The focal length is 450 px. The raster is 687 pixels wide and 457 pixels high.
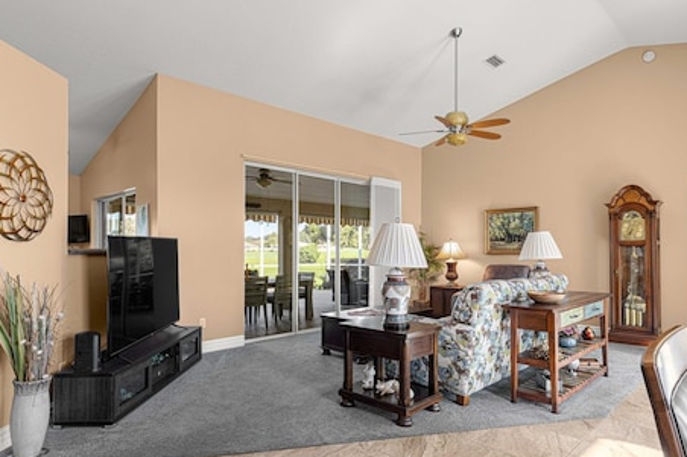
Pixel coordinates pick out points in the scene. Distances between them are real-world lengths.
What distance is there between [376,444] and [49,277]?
252 centimetres

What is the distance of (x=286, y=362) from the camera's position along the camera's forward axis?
14.9 feet

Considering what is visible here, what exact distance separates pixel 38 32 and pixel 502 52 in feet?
15.2

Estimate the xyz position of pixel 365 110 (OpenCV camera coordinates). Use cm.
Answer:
(31, -161, 616)

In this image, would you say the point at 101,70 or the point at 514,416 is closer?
the point at 514,416

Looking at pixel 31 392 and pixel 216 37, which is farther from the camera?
pixel 216 37

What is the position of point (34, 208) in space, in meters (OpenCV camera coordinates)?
(-2.03, -0.12, 3.06)

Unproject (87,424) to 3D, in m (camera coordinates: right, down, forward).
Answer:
(-1.68, 1.29, 3.00)

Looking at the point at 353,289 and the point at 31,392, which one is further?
the point at 353,289

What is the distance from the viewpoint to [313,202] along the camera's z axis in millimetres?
6193

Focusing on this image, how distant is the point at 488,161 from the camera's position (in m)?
6.78

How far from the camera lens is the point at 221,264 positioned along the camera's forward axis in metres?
5.17

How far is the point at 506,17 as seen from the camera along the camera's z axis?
473 centimetres

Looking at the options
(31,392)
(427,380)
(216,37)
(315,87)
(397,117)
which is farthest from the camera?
(397,117)

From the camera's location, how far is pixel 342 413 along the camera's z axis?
10.3 feet

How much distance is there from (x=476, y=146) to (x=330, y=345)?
3.98 meters

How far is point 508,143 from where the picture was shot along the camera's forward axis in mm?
6545

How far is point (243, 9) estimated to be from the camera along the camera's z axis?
13.5ft

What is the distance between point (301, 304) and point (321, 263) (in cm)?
63

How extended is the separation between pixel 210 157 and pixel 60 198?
196 centimetres

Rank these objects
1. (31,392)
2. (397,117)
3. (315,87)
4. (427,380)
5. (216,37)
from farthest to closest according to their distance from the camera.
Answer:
(397,117)
(315,87)
(216,37)
(427,380)
(31,392)

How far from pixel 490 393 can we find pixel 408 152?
15.6 ft

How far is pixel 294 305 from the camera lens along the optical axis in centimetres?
592
